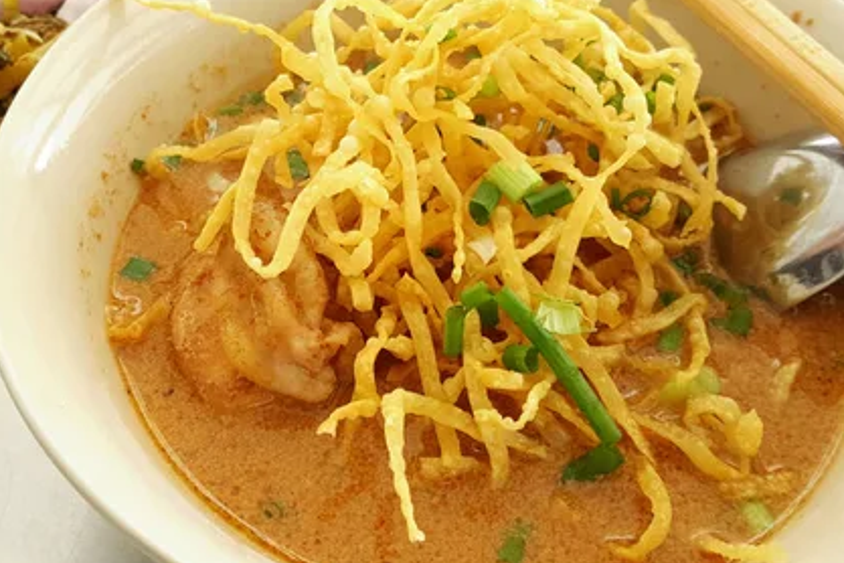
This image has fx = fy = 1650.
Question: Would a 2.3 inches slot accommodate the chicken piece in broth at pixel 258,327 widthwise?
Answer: Yep.

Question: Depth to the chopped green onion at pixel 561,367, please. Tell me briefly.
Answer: Somewhere near 11 inches.

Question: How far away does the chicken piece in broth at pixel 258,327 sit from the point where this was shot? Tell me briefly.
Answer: It's about 11 inches away.

